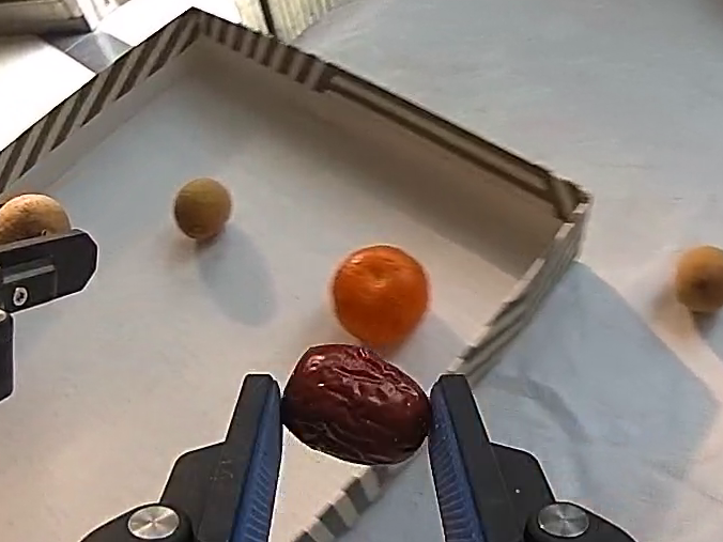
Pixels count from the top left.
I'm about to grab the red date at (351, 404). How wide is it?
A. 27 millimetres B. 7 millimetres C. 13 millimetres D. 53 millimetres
A
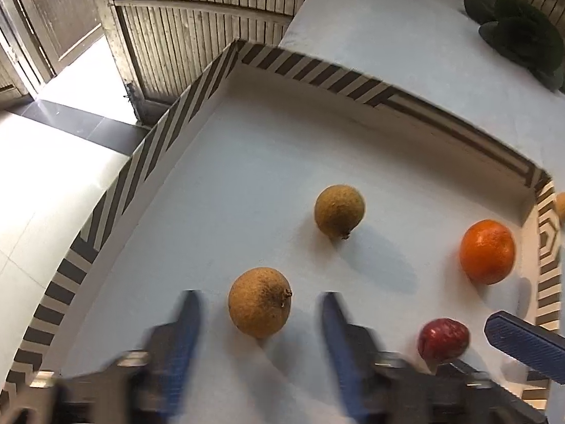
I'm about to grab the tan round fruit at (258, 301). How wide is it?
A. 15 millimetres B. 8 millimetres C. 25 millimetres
C
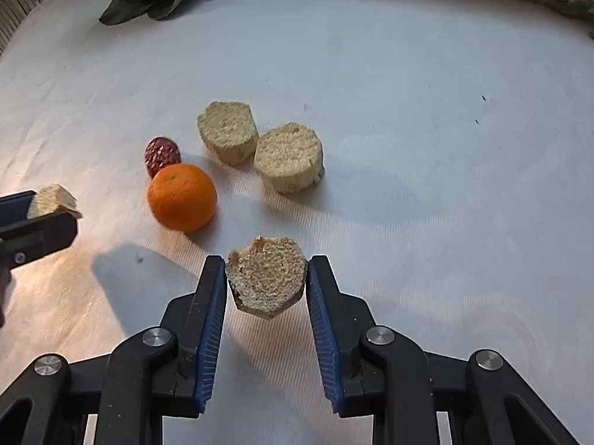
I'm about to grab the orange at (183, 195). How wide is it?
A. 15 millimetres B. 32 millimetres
B
